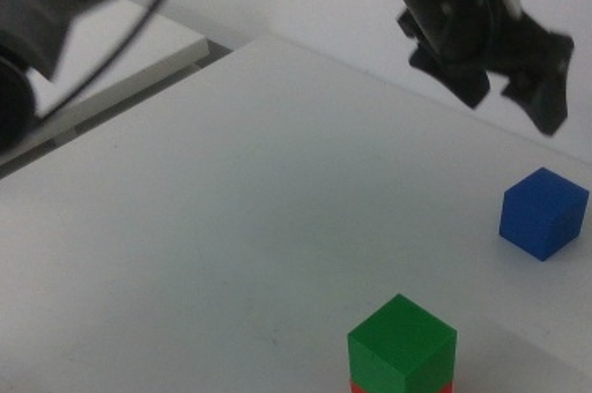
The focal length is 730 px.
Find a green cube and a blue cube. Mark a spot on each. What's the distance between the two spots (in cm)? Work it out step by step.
Green cube: at (400, 341), depth ≈ 45.6 cm
Blue cube: at (545, 202), depth ≈ 61.5 cm
Offset across the image ≈ 17.6 cm
Depth offset = 61.5 − 45.6 = 15.9 cm
Distance = √(offset across the image² + depth offset²) = √(17.6² + 15.9²) = 23.7 cm
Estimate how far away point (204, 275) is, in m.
0.654
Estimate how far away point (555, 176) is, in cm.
63.7
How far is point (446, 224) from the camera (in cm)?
68.1
